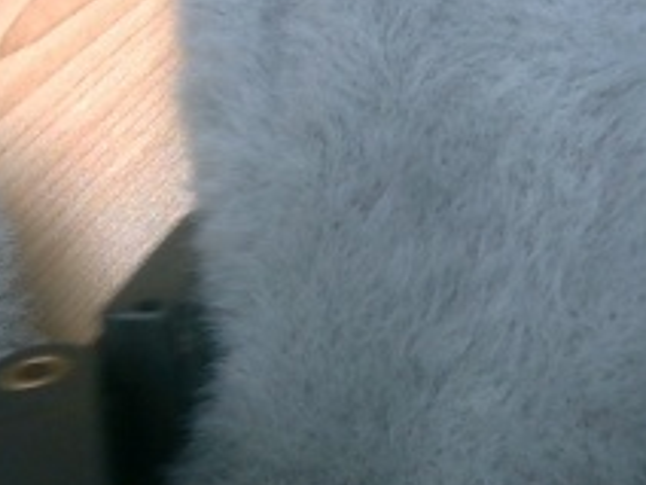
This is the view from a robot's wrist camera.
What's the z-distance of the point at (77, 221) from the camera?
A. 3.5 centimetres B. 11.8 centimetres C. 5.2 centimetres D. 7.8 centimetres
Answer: B
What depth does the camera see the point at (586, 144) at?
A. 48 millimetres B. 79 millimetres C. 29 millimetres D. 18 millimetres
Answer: B
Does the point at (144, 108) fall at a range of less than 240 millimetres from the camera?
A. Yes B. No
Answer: A
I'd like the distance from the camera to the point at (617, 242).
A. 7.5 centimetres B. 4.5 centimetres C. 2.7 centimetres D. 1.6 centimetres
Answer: A
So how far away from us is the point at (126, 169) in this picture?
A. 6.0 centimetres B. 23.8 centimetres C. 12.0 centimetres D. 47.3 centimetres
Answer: C
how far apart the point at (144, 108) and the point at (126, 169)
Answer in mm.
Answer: 12 millimetres
